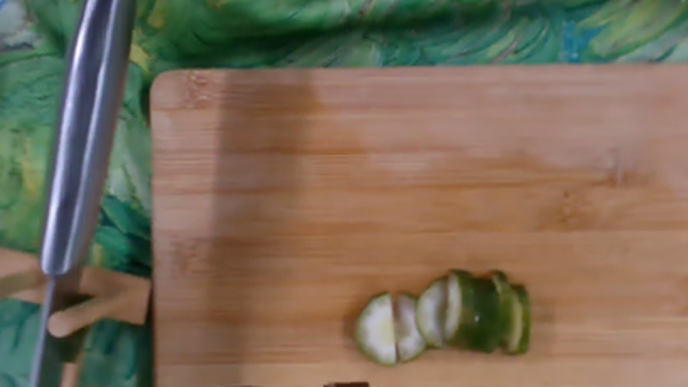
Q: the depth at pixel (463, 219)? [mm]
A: The depth is 361 mm.
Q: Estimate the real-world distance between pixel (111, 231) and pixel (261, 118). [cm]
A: Close to 9.4 cm.
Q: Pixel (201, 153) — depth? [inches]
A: 14.0 in.
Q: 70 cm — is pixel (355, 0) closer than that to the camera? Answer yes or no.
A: yes
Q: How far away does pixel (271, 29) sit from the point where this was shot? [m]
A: 0.353 m or so.
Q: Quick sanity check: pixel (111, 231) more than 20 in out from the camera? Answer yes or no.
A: no
